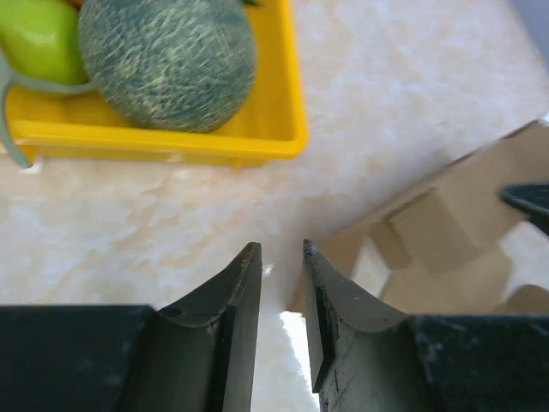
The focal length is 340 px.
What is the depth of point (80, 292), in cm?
23.5
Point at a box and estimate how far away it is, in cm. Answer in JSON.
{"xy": [435, 235], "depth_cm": 24.8}
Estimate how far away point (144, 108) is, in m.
0.209
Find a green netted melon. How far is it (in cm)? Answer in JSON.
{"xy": [170, 63], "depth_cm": 19.1}
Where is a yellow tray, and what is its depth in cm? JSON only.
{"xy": [79, 126], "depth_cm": 20.8}
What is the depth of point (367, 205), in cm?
34.1
